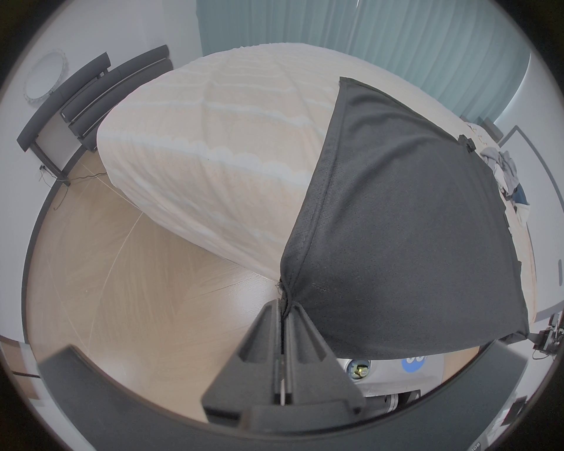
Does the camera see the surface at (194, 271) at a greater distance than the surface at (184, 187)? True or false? True
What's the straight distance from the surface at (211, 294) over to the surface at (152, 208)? Straight line: 32.1 cm.
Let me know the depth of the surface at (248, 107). Estimated at 15.4 cm.
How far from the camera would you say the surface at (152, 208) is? I'd estimate 25.0 cm.
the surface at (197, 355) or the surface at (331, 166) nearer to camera The surface at (331, 166), I think.
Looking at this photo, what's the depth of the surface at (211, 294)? Roughly 44.2 cm from the viewpoint.
